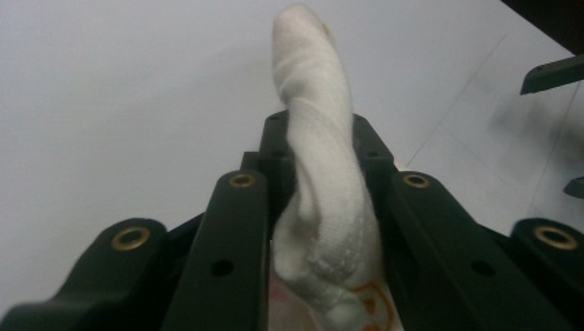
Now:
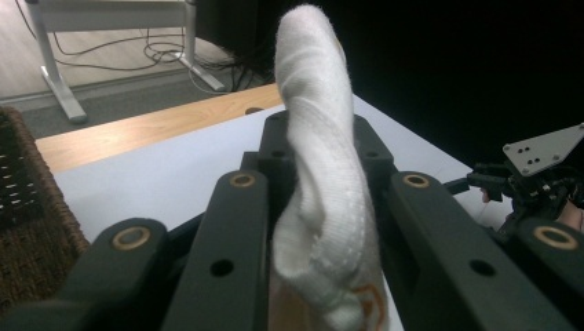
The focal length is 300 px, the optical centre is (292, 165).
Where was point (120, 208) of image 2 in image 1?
out of view
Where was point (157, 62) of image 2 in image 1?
out of view
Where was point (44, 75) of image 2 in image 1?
out of view
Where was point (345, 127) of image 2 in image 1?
moved
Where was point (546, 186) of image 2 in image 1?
out of view
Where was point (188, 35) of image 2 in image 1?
out of view
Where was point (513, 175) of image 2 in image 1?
out of view
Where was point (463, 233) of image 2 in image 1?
on the gripper
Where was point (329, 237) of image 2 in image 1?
moved
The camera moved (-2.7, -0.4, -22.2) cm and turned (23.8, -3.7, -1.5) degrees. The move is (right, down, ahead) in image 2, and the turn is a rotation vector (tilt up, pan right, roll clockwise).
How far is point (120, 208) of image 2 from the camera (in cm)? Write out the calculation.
Match in image 1: out of view, so can't triangulate
Depth by eye ≈ 33.7 cm
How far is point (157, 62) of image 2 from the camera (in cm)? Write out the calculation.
Match in image 1: out of view, so can't triangulate
Depth by eye ≈ 199.1 cm
